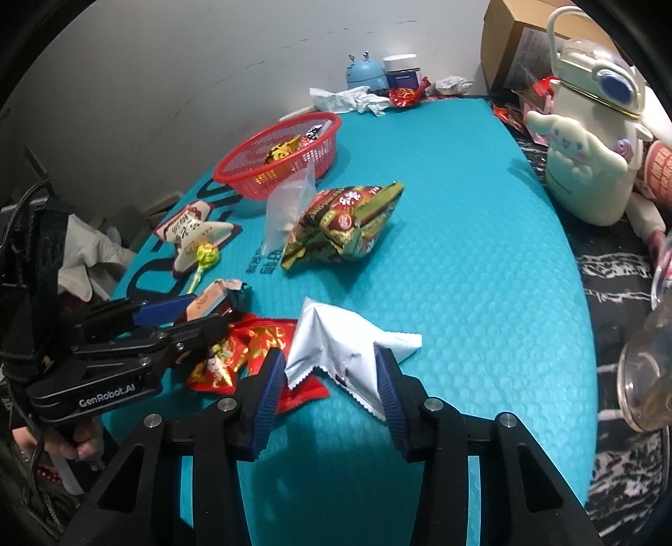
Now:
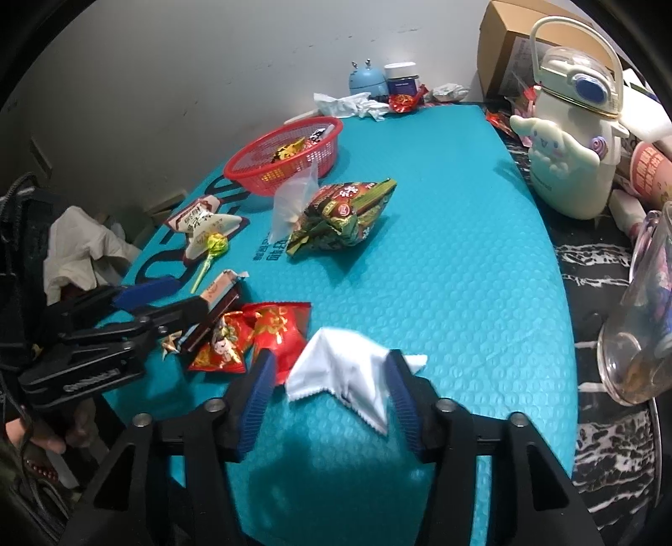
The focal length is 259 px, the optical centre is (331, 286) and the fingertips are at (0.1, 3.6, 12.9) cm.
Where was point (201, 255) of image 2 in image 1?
[191, 267]
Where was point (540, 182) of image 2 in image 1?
[559, 185]
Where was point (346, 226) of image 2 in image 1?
[348, 243]
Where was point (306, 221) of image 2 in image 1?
[302, 232]
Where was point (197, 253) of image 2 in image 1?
[186, 264]
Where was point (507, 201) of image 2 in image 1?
[524, 207]
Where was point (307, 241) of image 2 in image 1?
[304, 255]
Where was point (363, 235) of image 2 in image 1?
[367, 248]
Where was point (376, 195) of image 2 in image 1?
[382, 201]
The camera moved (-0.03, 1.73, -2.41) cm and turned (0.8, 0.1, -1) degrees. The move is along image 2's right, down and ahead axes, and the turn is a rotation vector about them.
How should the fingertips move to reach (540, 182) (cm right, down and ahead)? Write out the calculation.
In image 1: (559, 185)
Lens distortion: too large to triangulate
Depth by eye ~ 17.0 cm
Right of the camera ~ 19.8 cm
Down from the camera ~ -9.8 cm
Offset = (right, down, depth) - fingertips = (19.8, -9.8, 17.0) - (0.1, 3.6, 12.9) = (19.7, -13.4, 4.1) cm
Between the fingers? no
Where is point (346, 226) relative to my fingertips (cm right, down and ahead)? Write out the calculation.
In image 1: (348, 243)
Lens distortion: small
With the camera's turn undone = (348, 243) rotated by (-0.8, -0.1, 1) degrees = (348, 247)
Shift in y = 247 - 226 = 21 px
Pixels from centre = 247 - 286 = -39 px
Depth = (focal length * move down - pixels from centre * move ahead) / shift = (259 * 1.73 - (-39) * (-2.41)) / 21 = (448.07 - 93.99) / 21 = 354.08 / 21 = 16.9 cm
Right of the camera = (x - centre x) * depth / focal length = (346 - 331) * 16.9 / 259 = 1.0 cm
Down from the camera = (y - centre y) * depth / focal length = (226 - 286) * 16.9 / 259 = -3.9 cm
Offset = (right, down, depth) - fingertips = (1.0, -3.9, 16.9) - (0.1, 3.6, 12.9) = (0.9, -7.5, 4.0) cm
Between the fingers? no
